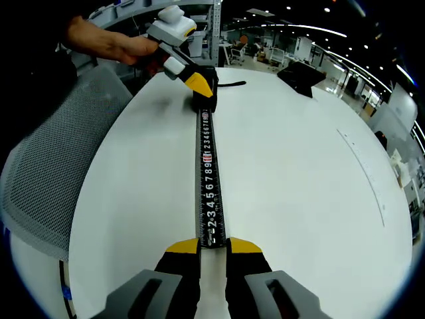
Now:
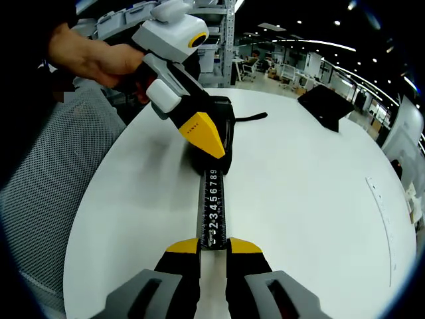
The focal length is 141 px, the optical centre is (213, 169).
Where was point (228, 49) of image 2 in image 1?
[215, 35]
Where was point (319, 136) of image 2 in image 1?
[291, 98]
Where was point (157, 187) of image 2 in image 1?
[165, 122]
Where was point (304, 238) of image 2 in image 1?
[274, 148]
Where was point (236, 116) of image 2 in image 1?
[219, 81]
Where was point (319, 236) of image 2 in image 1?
[287, 149]
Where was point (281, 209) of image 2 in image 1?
[253, 130]
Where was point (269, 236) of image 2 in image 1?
[245, 143]
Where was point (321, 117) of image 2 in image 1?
[296, 86]
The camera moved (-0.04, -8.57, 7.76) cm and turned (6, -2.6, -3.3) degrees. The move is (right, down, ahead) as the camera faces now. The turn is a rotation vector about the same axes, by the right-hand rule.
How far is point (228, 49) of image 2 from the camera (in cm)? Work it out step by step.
Same point in image 1: (215, 35)
Lens distortion: too large to triangulate
Depth: about 60.4 cm
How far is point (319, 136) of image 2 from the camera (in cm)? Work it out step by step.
Same point in image 1: (291, 98)
Lens distortion: too large to triangulate
Depth: about 28.0 cm
